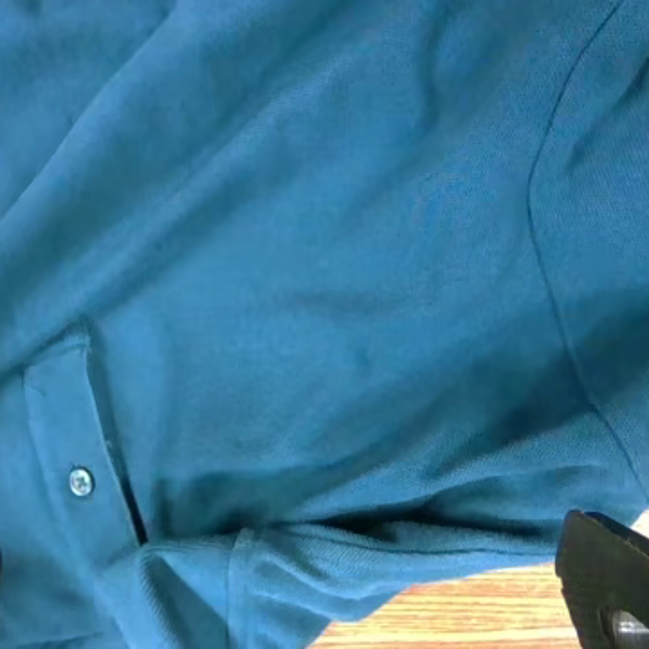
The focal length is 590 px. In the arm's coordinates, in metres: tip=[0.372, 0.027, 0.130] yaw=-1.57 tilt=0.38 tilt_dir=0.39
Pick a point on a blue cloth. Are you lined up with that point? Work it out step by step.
Blue cloth: at (265, 255)
Where the gripper would land: (342, 391)
Error right in the picture: about -0.030 m
Error up in the picture: about 0.051 m
Picture right, in the arm's axes = (cos(yaw), sin(yaw)) = (cos(-1.57), sin(-1.57)) = (0.001, -1.000)
Picture up, in the arm's axes = (-sin(yaw), cos(yaw)) = (1.000, 0.001)
Move = error right * picture right + error up * picture up = -0.030 * (0.001, -1.000) + 0.051 * (1.000, 0.001) = (0.051, 0.030) m
New position = tip + move = (0.372, 0.027) + (0.051, 0.030) = (0.423, 0.057) m
Distance to move = sqrt(0.051^2 + 0.030^2) = 0.059 m
Lined up (within 0.02 m)? 0.059 >= 0.02, so no
